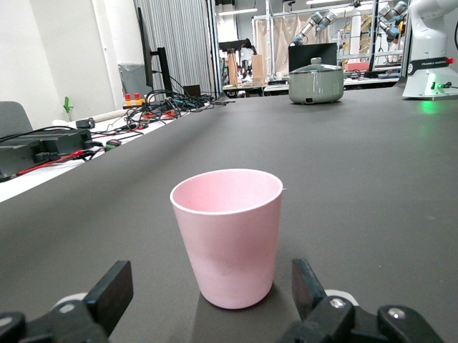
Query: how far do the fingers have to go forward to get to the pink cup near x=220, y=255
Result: Around 0.007 meters to go.
